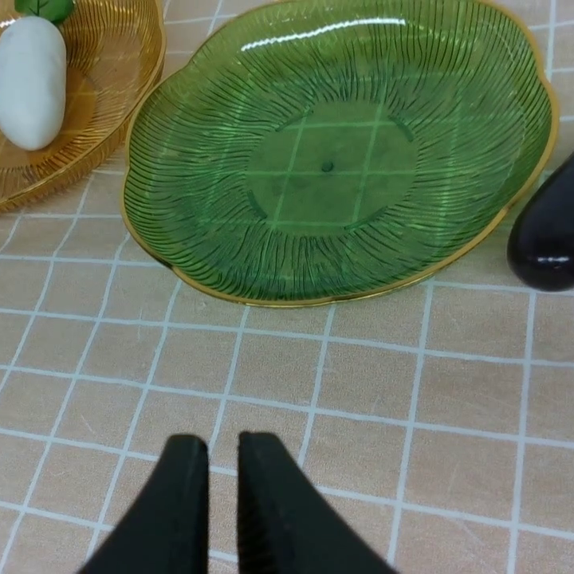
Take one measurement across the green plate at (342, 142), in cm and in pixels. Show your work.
Actual size ≈ 23.1 cm
Edges: (127, 153), (550, 153)
Size in the image = 550 - 127 = 423 px
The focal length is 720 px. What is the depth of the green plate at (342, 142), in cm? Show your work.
Depth = focal length · actual size / size in the image = 720 · 23.1 / 423 = 39.3 cm
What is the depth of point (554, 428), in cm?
30.6
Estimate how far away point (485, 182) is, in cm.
37.1
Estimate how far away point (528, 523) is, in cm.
29.2
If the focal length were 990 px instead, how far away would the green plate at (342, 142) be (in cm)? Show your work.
Depth = focal length · actual size / size in the image = 990 · 23.1 / 423 = 54.1 cm
